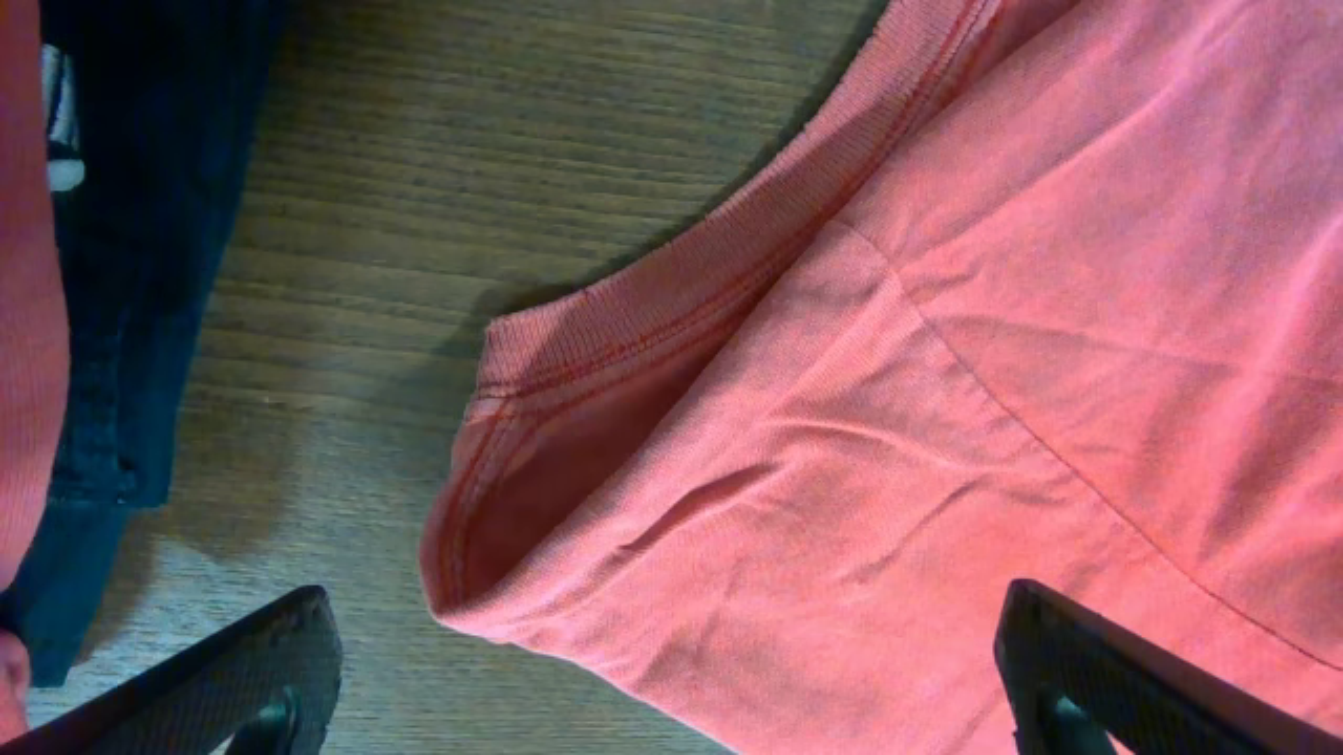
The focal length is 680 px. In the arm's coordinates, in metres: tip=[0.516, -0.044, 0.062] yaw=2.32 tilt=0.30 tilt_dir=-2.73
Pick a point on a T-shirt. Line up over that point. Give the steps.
T-shirt: pixel (962, 376)
Where the gripper would land: (640, 482)
Offset right in the image ≈ 0.078 m
Offset up in the image ≈ 0.023 m
Image right, in the arm's axes = (cos(yaw), sin(yaw)) = (cos(2.32), sin(2.32)) = (-0.681, 0.732)
Image up, in the arm's axes = (-sin(yaw), cos(yaw)) = (-0.732, -0.681)
Move = offset right × image right + offset up × image up = 0.078 × (-0.681, 0.732) + 0.023 × (-0.732, -0.681) = (-0.070, 0.041) m
Goal = tip + move = (0.516, -0.044) + (-0.070, 0.041) = (0.446, -0.003) m
Distance to move = √((-0.070)² + 0.041²) = 0.081 m
Lined up before moving (within 0.02 m)? 0.081 ≥ 0.02, so no
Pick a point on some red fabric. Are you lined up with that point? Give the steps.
Red fabric: pixel (34, 353)
Where the gripper would land: (640, 482)
Offset right in the image ≈ -0.095 m
Offset up in the image ≈ 0.035 m
Image right, in the arm's axes = (cos(yaw), sin(yaw)) = (cos(2.32), sin(2.32)) = (-0.681, 0.732)
Image up, in the arm's axes = (-sin(yaw), cos(yaw)) = (-0.732, -0.681)
Move = offset right × image right + offset up × image up = -0.095 × (-0.681, 0.732) + 0.035 × (-0.732, -0.681) = (0.039, -0.093) m
Goal = tip + move = (0.516, -0.044) + (0.039, -0.093) = (0.555, -0.137) m
Distance to move = √(0.039² + (-0.093)²) = 0.101 m
Lined up (within 0.02 m)? 0.101 ≥ 0.02, so no
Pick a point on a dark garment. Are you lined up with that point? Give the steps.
Dark garment: pixel (171, 55)
Where the gripper would land: (640, 482)
Offset right in the image ≈ -0.079 m
Offset up in the image ≈ 0.082 m
Image right, in the arm's axes = (cos(yaw), sin(yaw)) = (cos(2.32), sin(2.32)) = (-0.681, 0.732)
Image up, in the arm's axes = (-sin(yaw), cos(yaw)) = (-0.732, -0.681)
Move = offset right × image right + offset up × image up = -0.079 × (-0.681, 0.732) + 0.082 × (-0.732, -0.681) = (-0.006, -0.114) m
Goal = tip + move = (0.516, -0.044) + (-0.006, -0.114) = (0.510, -0.158) m
Distance to move = √((-0.006)² + (-0.114)²) = 0.114 m
Lined up (within 0.02 m)? 0.114 ≥ 0.02, so no
